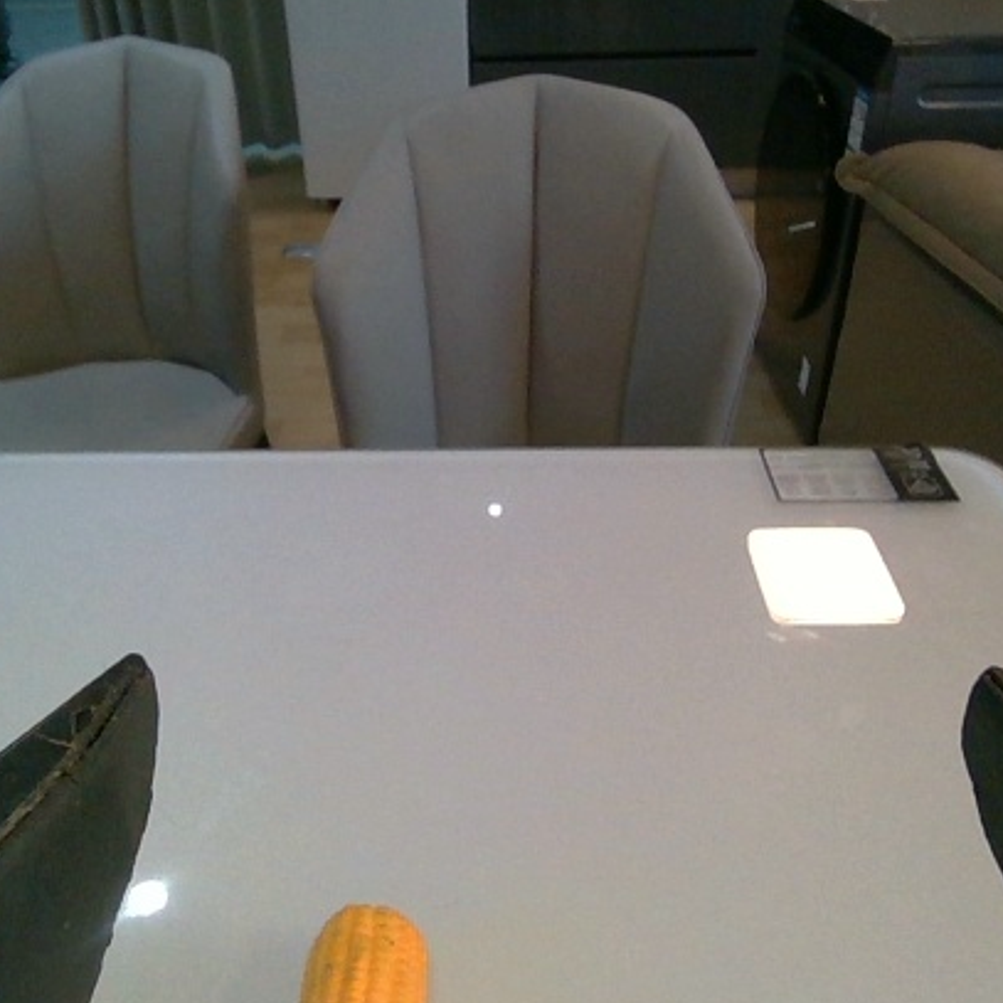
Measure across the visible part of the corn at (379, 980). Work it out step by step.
Physical span: about 4.9 cm
Edge pixels: (304, 980), (430, 980)
Apparent span = 430 - 304 = 126 px
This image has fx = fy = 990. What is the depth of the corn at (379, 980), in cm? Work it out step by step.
Depth = focal length * physical span / apparent span = 990 * 4.9 / 126 = 38.5 cm
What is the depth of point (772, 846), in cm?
48.9
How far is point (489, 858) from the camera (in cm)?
48.1
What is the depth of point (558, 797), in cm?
51.6
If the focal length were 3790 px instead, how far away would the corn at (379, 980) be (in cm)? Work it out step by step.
Depth = focal length * physical span / apparent span = 3790 * 4.9 / 126 = 147.4 cm
